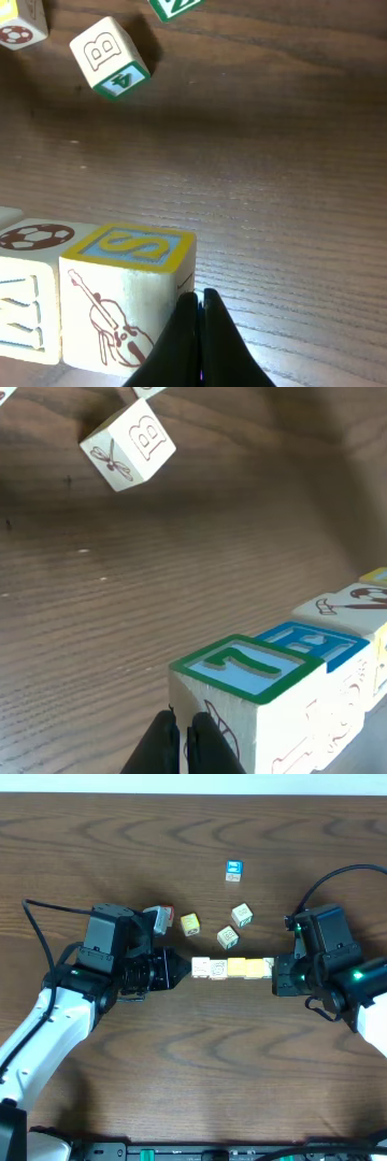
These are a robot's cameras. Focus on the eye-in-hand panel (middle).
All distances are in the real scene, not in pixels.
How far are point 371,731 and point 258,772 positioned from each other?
0.406 meters

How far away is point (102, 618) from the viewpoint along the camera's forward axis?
21.0cm

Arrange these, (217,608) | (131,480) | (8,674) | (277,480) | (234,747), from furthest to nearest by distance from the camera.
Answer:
(277,480)
(217,608)
(131,480)
(8,674)
(234,747)

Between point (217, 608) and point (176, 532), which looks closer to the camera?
point (176, 532)

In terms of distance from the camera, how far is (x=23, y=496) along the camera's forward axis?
18.3 cm

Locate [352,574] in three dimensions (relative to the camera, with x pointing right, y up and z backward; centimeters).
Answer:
(16.2, 0.6, -41.3)

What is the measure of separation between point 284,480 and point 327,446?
8.5cm

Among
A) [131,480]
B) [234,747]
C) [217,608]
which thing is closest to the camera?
[234,747]

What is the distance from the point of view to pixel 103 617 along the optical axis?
0.211m

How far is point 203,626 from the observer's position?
263mm

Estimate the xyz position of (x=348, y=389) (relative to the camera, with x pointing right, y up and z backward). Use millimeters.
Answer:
(158, 195, -418)

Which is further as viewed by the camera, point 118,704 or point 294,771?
point 118,704

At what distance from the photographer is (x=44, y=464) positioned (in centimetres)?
19.0

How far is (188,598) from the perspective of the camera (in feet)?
0.832

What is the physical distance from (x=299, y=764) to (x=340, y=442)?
372mm

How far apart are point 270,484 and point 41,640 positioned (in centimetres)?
21.3

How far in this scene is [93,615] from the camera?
0.206 meters

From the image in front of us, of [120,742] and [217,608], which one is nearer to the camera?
[120,742]

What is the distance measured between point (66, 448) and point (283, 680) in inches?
6.31

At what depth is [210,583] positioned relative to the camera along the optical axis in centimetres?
26.8

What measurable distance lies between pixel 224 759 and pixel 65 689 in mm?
145

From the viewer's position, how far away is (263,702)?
3.43 inches

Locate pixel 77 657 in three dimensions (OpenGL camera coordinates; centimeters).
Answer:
(-5.8, -3.9, -19.9)
